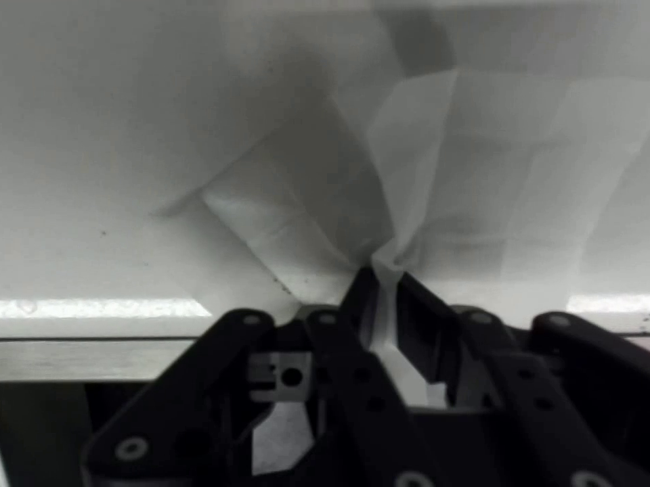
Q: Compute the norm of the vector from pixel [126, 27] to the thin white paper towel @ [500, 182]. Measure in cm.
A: 12.1 cm
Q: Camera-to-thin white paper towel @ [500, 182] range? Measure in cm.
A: 16.1 cm
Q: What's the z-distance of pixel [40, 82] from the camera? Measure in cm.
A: 14.1 cm
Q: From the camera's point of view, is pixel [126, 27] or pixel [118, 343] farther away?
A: Pixel [118, 343]
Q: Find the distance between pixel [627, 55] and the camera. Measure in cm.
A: 14.8 cm
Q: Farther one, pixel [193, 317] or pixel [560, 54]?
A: Pixel [193, 317]
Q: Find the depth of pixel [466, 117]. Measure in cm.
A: 15.3 cm
